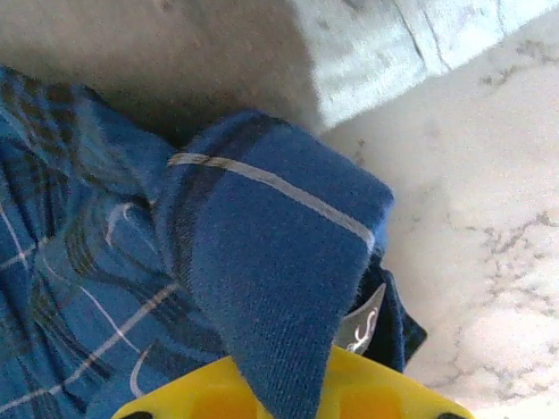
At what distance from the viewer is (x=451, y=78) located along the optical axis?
20.8 centimetres

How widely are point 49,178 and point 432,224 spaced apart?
0.27m

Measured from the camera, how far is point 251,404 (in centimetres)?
7.2

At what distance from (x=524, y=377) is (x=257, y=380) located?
0.20m

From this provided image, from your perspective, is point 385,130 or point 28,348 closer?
point 385,130

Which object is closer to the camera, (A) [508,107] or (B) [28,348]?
(A) [508,107]

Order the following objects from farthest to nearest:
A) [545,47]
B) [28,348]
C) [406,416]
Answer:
[28,348], [545,47], [406,416]

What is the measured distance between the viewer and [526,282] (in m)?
0.21

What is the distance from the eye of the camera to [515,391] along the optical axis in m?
0.22

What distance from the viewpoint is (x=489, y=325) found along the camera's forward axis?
21.9 centimetres

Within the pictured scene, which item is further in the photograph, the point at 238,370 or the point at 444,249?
the point at 444,249

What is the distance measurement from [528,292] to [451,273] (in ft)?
0.12

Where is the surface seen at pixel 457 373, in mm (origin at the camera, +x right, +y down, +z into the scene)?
(92, 85, 230)

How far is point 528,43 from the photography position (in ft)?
0.63

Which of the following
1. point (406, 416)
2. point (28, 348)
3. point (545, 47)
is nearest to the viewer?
point (406, 416)

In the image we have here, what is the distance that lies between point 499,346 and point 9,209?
346 millimetres

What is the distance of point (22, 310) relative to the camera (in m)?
0.36

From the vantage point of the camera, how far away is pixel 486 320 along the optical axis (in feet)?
0.72

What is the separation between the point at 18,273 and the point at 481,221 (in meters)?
0.33

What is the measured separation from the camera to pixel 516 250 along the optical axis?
0.21m

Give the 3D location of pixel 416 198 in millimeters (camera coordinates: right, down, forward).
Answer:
(70, -6, 225)

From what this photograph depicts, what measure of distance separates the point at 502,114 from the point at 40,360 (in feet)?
1.20

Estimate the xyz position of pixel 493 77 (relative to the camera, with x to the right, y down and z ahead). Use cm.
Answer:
(9.9, -6.1, 20.0)
